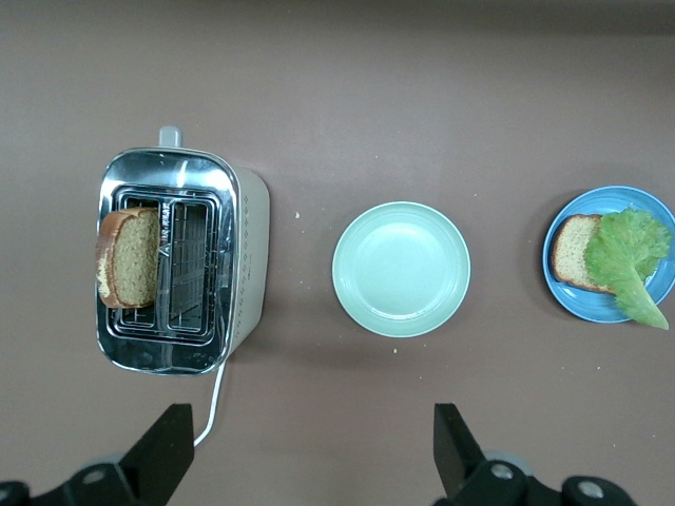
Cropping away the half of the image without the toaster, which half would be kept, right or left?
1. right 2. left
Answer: 2.
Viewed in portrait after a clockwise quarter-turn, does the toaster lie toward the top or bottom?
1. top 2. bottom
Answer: 1.
